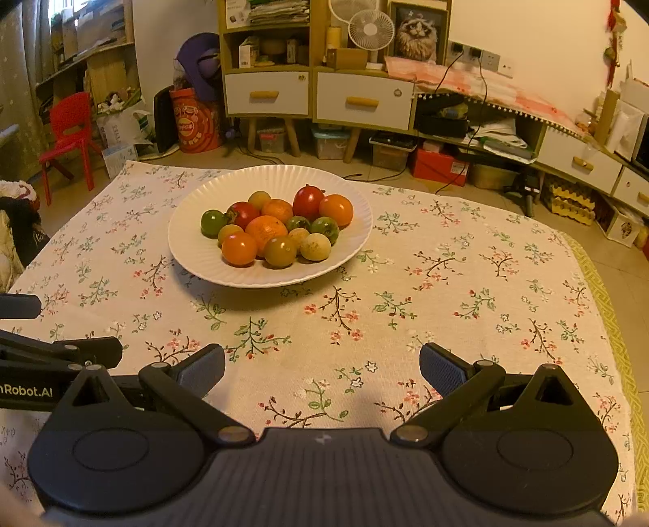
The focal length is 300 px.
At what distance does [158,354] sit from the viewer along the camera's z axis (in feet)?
0.75

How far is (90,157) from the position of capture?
1.20m

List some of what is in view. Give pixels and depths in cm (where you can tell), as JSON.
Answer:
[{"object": "white ribbed plate", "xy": [190, 251], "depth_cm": 26.8}, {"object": "floral tablecloth", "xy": [466, 292], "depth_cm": 27.7}, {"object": "floor", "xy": [324, 166]}]

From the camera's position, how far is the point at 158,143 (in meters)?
1.23

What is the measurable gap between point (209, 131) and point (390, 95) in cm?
86.7

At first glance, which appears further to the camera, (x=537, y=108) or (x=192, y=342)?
(x=537, y=108)

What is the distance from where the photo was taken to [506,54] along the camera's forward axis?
864 millimetres

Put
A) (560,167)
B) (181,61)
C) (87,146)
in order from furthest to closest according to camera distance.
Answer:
(87,146)
(181,61)
(560,167)

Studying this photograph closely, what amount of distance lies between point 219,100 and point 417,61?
926mm

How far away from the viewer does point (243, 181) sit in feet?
1.17

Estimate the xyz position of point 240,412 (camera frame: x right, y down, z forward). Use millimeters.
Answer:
(-59, 98, 197)

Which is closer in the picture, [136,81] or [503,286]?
[503,286]

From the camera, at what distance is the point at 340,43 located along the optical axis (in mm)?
972

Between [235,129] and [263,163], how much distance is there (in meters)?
0.26

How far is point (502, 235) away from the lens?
347mm

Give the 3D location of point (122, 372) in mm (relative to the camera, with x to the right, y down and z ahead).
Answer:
(-174, 84, 212)

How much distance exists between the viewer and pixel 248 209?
0.30 metres

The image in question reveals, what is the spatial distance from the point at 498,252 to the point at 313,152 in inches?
43.63
